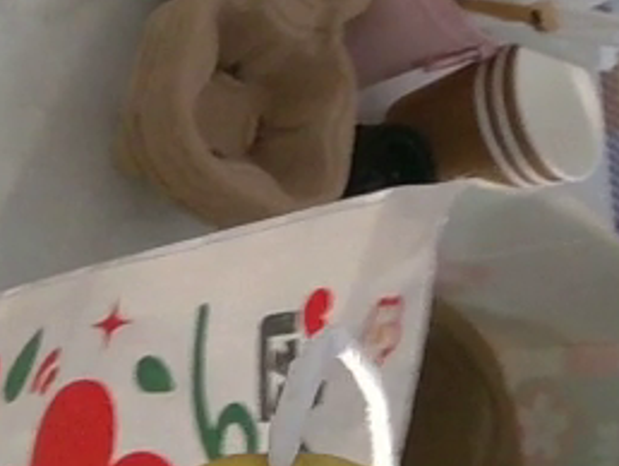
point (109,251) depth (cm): 44.7
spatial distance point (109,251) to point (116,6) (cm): 12.7
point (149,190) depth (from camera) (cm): 46.9
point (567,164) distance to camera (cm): 53.7
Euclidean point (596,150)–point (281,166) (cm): 21.3
